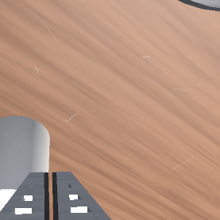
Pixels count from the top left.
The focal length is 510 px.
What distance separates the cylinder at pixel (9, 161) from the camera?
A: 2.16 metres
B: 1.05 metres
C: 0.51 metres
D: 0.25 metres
D
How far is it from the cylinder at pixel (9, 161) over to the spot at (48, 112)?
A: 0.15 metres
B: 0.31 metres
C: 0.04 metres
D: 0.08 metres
C
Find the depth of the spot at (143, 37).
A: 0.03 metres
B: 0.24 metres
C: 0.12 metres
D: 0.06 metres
B
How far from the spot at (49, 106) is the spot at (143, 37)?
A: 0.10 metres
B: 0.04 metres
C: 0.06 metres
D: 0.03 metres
C
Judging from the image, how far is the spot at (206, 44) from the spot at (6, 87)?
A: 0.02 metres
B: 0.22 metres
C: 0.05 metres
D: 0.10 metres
D
